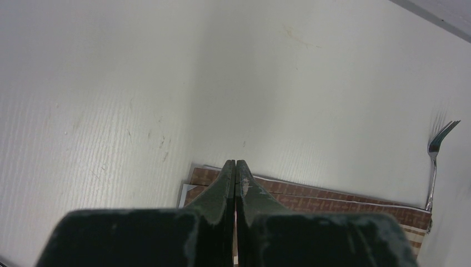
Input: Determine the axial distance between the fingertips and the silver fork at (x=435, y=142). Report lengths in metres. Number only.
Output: 0.147
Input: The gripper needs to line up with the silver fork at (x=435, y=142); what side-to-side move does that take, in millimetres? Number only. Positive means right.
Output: +315
